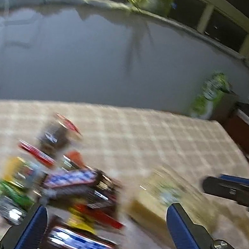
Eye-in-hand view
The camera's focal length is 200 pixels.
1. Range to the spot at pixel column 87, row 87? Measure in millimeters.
about 794 millimeters
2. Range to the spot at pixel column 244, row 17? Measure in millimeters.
about 1498 millimeters
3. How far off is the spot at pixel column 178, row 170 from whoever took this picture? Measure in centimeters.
about 30.6 centimeters
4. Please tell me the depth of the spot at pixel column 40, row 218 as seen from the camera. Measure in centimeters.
about 8.6 centimeters
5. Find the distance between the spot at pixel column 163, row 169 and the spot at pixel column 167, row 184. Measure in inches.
about 1.0 inches
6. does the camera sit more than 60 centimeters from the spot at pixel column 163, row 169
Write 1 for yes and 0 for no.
0
